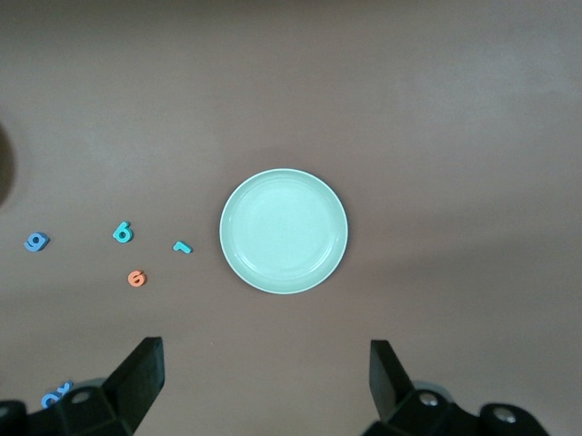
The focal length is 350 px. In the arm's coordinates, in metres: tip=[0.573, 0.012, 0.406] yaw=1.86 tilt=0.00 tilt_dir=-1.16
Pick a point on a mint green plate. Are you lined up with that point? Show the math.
Mint green plate: pixel (284, 222)
Spot straight below the gripper: (284, 227)
Error right in the image ≈ -0.002 m
Error up in the image ≈ 0.009 m
Image right, in the arm's axes = (cos(yaw), sin(yaw)) = (cos(1.86), sin(1.86)) = (-0.285, 0.958)
Image up, in the arm's axes = (-sin(yaw), cos(yaw)) = (-0.958, -0.285)
Move = error right × image right + error up × image up = -0.002 × (-0.285, 0.958) + 0.009 × (-0.958, -0.285) = (-0.008, -0.004) m
Target = tip + move = (0.573, 0.012) + (-0.008, -0.004) = (0.565, 0.008) m
Distance to move = √((-0.008)² + (-0.004)²) = 0.009 m
Lined up (within 0.02 m)? 0.009 < 0.02, so yes
